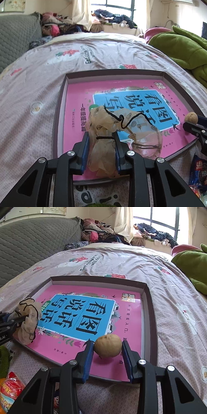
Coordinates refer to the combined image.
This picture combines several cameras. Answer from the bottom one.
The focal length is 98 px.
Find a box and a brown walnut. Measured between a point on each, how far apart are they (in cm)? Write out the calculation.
Box: pixel (149, 302), depth ≈ 18.5 cm
Brown walnut: pixel (108, 345), depth ≈ 10.0 cm
Offset across the image ≈ 10.3 cm
Depth offset = 18.5 − 10.0 = 8.5 cm
Distance = √(offset across the image² + depth offset²) = √(10.3² + 8.5²) = 13.4 cm
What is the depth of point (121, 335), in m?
0.155
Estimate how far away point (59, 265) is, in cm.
40.4
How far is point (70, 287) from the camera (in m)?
0.260
